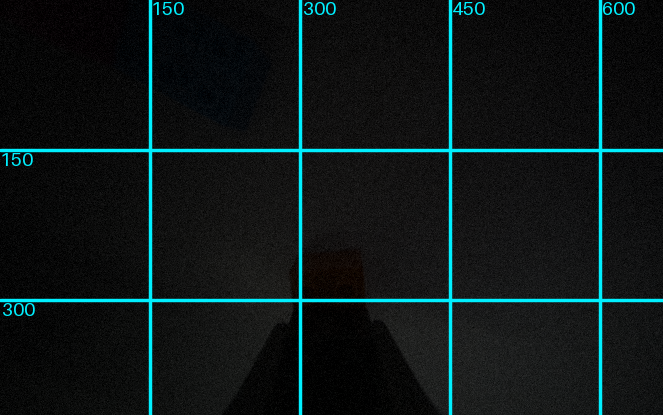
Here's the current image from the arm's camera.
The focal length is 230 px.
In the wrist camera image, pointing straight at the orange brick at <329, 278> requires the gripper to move up.
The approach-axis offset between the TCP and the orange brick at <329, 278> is 1.1 centimeters.
